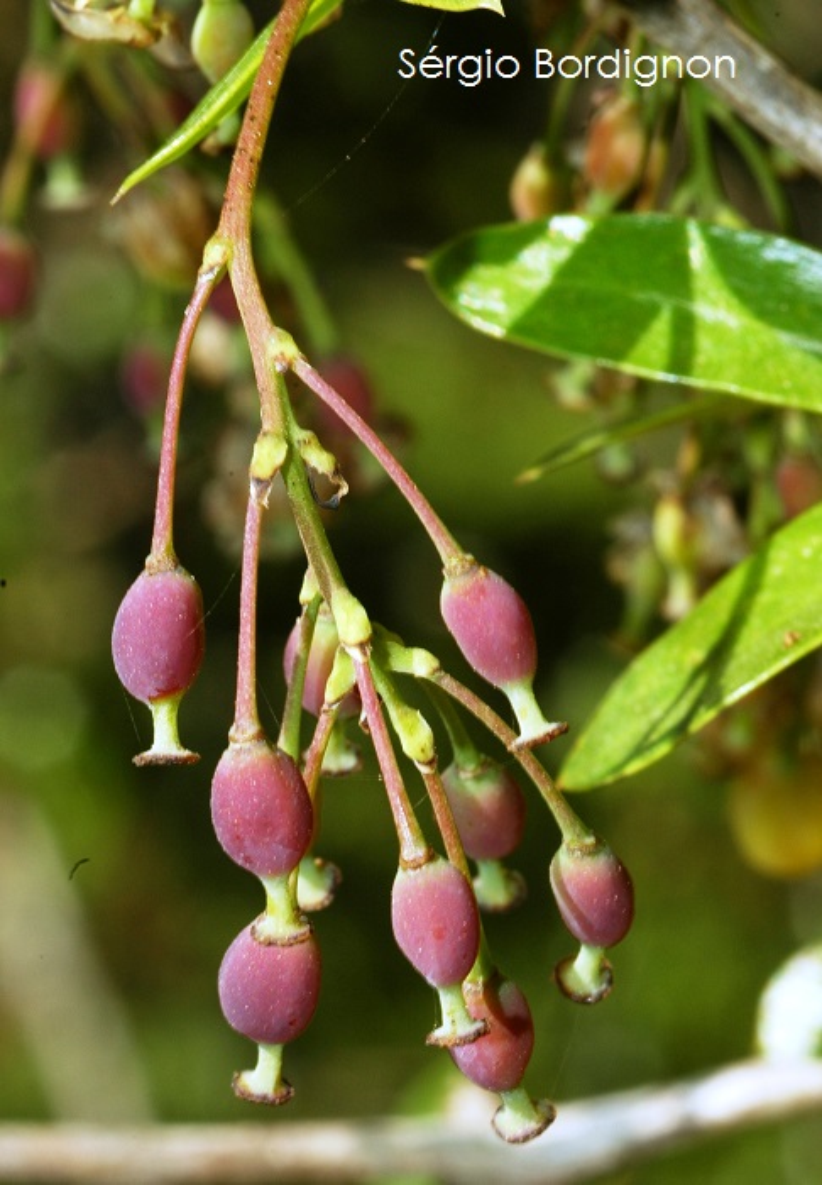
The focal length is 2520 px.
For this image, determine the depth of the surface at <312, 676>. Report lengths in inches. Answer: 6.1 in
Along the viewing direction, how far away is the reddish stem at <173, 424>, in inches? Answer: 5.8 in
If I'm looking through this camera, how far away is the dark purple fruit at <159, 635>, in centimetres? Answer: 14.7 cm
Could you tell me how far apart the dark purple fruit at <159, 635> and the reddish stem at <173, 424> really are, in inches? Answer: 0.5 in
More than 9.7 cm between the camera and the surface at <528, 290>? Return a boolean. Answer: true
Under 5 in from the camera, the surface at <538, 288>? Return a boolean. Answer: false
